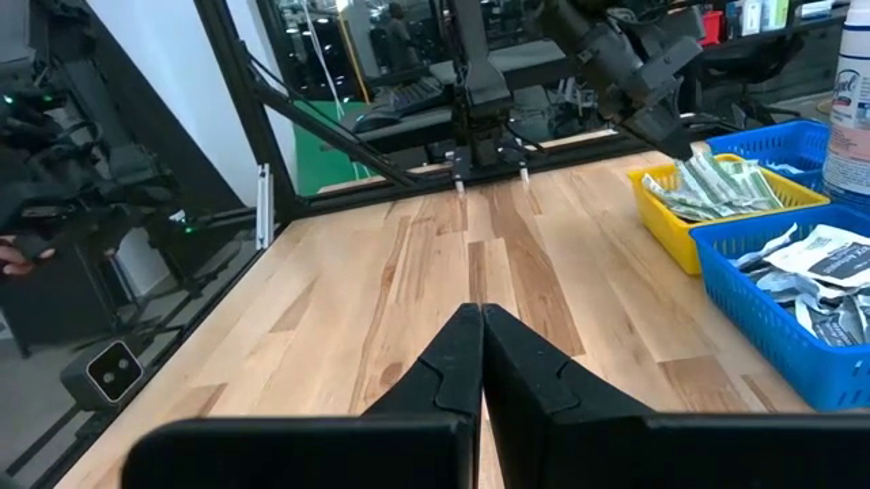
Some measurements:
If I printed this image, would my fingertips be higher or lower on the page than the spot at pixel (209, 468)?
higher
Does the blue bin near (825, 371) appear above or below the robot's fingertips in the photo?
below
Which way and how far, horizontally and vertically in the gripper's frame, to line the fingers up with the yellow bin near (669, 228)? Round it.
19 cm right, then 7 cm down
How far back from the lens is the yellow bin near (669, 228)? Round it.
39 cm
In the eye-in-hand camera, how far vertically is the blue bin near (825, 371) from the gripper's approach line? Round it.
9 cm down
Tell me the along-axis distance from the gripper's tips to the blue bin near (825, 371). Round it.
9 cm
